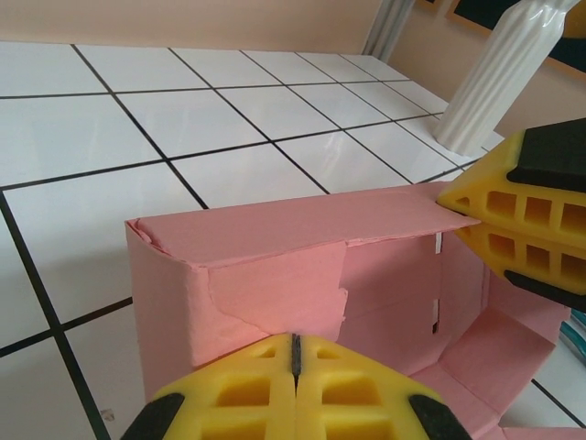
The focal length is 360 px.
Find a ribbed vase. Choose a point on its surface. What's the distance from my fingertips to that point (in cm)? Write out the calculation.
Where the fingertips would meet: pixel (296, 354), depth ≈ 9.4 cm
Ribbed vase: pixel (499, 77), depth ≈ 37.3 cm
Ahead = object depth − fingertip depth = 37.3 − 9.4 = 27.9 cm
Right of the fingertips ≈ 21.5 cm
Down from the fingertips ≈ -18.5 cm
Total distance = √(ahead² + right² + down²) = √(27.9² + 21.5² + (-18.5)²) = 39.8 cm
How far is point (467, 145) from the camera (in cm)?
42.5
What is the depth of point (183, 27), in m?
0.440
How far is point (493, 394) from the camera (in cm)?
18.4
